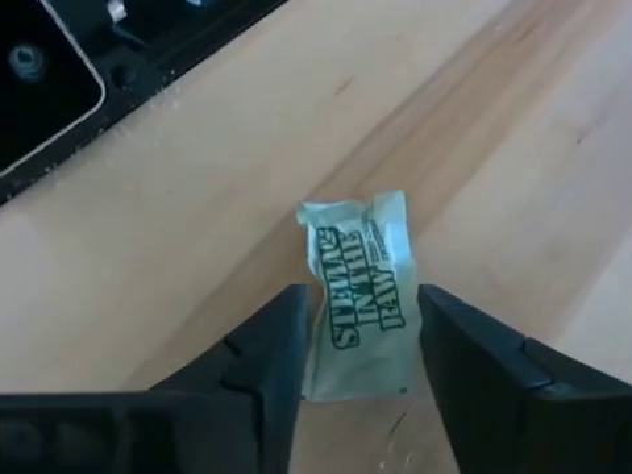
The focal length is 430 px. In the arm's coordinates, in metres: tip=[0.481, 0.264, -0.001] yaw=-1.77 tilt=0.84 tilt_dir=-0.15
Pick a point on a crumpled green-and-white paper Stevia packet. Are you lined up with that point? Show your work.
Crumpled green-and-white paper Stevia packet: at (360, 311)
Going straight down, the gripper lands at: (372, 307)
Error right in the picture ≈ -0.004 m
Error up in the picture ≈ -0.002 m
Picture right, in the arm's axes = (cos(yaw), sin(yaw)) = (cos(-1.77), sin(-1.77)) = (-0.198, -0.980)
Picture up, in the arm's axes = (-sin(yaw), cos(yaw)) = (0.980, -0.198)
Move = error right × picture right + error up × picture up = -0.004 × (-0.198, -0.980) + (-0.002) × (0.980, -0.198) = (-0.001, 0.004) m
New position = tip + move = (0.481, 0.264) + (-0.001, 0.004) = (0.480, 0.268) m
Length of the move = √((-0.001)² + 0.004²) = 0.004 m
Lined up (within 0.02 m)? 0.004 < 0.02, so yes
